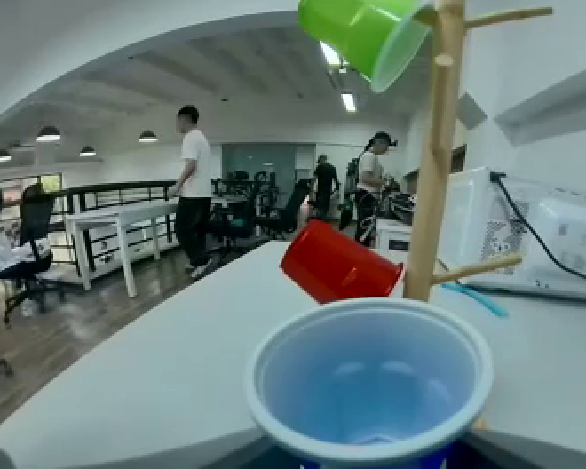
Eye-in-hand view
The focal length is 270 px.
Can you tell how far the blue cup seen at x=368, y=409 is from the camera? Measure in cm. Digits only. 10.2
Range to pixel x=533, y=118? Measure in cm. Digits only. 104.2
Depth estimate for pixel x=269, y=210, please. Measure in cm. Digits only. 410.0
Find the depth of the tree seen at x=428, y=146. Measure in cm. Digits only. 15.5
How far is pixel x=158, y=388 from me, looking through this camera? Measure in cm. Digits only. 23.3
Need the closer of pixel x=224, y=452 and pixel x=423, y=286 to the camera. pixel x=224, y=452
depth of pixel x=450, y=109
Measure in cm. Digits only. 14.7
